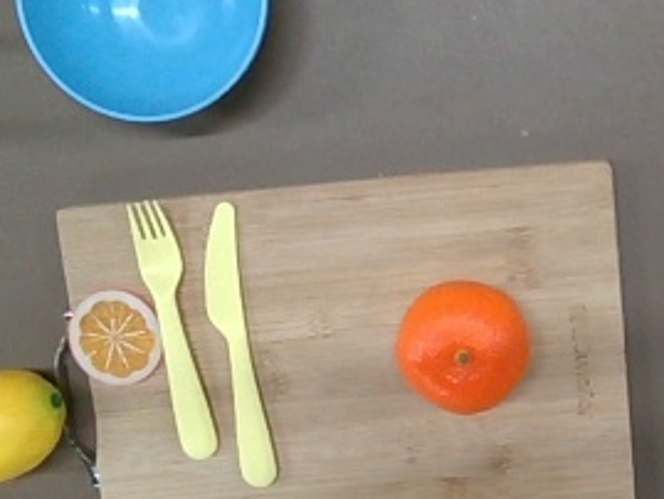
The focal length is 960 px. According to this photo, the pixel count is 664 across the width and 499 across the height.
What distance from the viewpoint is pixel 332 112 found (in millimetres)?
580

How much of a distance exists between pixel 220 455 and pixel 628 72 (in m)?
0.338

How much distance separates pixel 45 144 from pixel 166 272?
10.9 centimetres

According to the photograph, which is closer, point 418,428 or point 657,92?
point 657,92

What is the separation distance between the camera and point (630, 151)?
550 millimetres

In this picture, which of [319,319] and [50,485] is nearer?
[319,319]

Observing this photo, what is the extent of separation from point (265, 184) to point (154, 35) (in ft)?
0.345

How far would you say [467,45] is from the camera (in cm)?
56.1

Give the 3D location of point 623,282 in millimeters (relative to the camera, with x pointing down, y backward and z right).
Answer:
(20, -560, 176)

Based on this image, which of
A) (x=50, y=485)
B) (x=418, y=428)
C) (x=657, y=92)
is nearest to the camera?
(x=657, y=92)

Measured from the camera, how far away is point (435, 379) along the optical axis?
0.519 m

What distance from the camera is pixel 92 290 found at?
1.986ft

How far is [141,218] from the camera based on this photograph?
1.934ft

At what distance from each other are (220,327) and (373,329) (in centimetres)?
9.1

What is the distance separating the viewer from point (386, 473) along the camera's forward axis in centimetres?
58.9

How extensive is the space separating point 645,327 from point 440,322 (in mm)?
136

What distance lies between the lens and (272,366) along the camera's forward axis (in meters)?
0.592

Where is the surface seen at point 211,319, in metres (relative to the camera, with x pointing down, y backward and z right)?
(0.042, -0.594, -0.070)

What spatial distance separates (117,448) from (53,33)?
24.8 cm

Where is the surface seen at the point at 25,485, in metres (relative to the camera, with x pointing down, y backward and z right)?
(0.150, -0.644, -0.190)

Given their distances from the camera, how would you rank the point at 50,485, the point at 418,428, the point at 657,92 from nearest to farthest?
the point at 657,92
the point at 418,428
the point at 50,485

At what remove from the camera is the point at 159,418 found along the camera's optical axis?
60.9 cm

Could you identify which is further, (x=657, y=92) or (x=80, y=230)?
(x=80, y=230)
